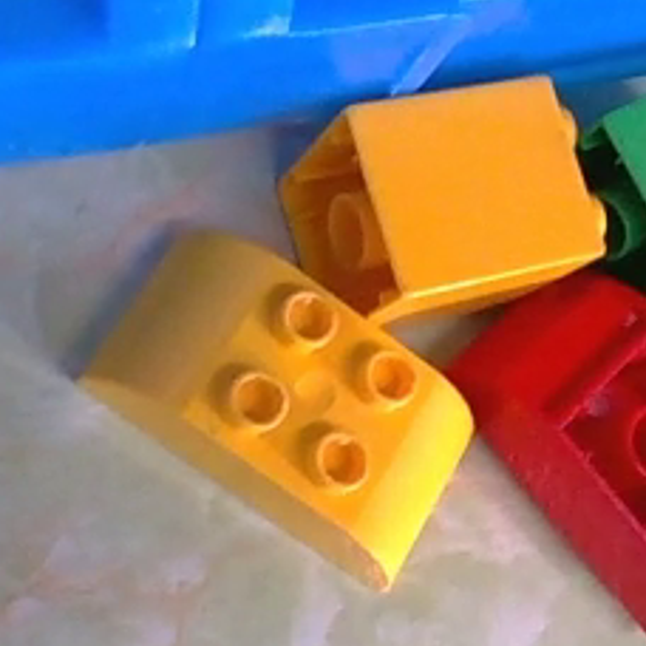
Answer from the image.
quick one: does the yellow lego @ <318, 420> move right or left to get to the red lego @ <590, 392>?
right
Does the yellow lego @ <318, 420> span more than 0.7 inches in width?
Yep
